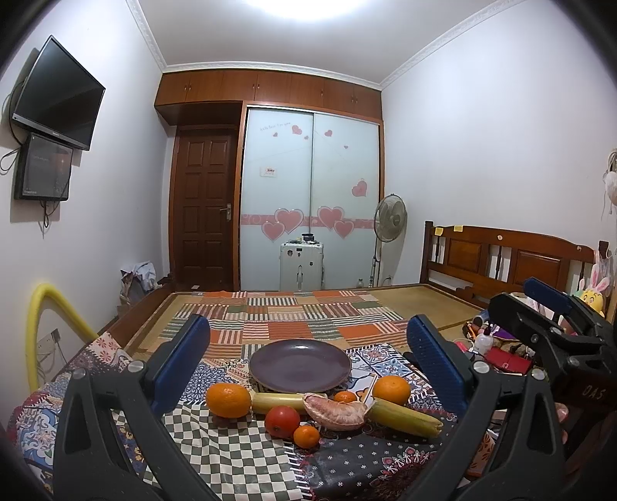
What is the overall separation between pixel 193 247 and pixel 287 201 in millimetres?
1358

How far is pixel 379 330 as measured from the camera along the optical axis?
1.000 meters

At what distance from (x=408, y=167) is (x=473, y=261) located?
3.726 feet

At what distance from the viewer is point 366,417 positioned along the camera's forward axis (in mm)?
266

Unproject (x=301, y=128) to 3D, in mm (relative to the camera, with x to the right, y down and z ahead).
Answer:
(-82, -1245, 2237)

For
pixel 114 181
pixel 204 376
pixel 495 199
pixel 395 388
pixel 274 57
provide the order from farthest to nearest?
pixel 274 57
pixel 114 181
pixel 495 199
pixel 204 376
pixel 395 388

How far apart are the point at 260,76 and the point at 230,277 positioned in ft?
7.841

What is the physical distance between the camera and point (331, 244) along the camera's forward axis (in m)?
2.438

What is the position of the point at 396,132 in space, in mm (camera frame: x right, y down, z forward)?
(912, -1217, 2160)

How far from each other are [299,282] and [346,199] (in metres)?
1.016

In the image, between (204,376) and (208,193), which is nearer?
(204,376)

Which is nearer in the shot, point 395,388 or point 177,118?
point 395,388

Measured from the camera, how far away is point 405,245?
2141mm

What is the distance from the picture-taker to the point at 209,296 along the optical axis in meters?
1.360

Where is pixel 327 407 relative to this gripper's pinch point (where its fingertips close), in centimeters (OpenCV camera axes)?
(2.6, 18.3, 14.0)

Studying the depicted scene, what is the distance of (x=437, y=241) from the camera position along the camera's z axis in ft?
5.487

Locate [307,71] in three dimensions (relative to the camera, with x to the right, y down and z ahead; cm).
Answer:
(-1.5, -195.1, 208.6)

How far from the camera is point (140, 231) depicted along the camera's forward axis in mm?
1954

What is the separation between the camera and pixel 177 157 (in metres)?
2.505

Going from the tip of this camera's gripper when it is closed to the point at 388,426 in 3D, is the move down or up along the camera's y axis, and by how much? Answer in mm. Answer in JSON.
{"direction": "down", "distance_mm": 211}

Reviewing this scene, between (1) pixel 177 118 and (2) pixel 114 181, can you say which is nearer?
(2) pixel 114 181

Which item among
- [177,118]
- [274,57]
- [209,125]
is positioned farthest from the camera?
[209,125]

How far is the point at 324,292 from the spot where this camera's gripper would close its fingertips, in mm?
1453

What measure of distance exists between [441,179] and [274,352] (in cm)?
177.5

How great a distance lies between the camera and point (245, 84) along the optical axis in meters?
1.988

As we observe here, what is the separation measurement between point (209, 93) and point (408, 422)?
9.037ft

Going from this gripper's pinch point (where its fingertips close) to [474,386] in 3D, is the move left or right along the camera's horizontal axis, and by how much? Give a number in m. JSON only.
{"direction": "right", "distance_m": 0.059}
